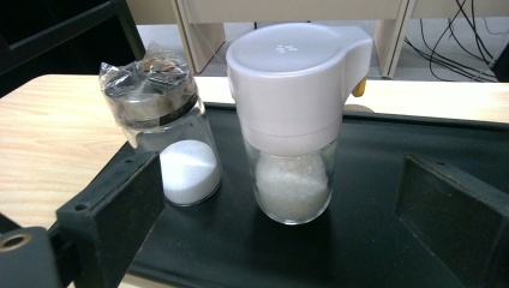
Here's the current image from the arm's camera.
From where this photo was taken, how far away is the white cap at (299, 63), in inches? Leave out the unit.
4.5

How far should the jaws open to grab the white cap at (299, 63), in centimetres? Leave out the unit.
6.1

